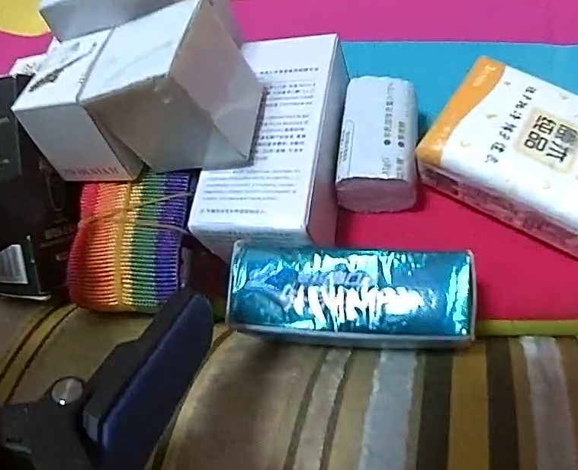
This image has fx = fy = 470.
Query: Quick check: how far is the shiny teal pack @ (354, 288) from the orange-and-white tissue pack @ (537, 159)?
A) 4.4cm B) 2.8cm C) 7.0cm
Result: C) 7.0cm
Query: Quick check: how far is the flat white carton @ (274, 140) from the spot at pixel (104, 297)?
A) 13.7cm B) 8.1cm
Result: B) 8.1cm
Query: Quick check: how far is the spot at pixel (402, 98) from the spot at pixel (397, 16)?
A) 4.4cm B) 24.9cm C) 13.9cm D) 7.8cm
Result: D) 7.8cm
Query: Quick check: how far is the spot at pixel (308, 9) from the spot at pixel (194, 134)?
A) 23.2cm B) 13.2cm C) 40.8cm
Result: B) 13.2cm
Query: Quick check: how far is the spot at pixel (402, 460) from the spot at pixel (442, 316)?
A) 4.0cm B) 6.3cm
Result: A) 4.0cm
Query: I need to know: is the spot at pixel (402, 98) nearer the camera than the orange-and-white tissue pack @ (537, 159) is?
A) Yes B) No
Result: B) No
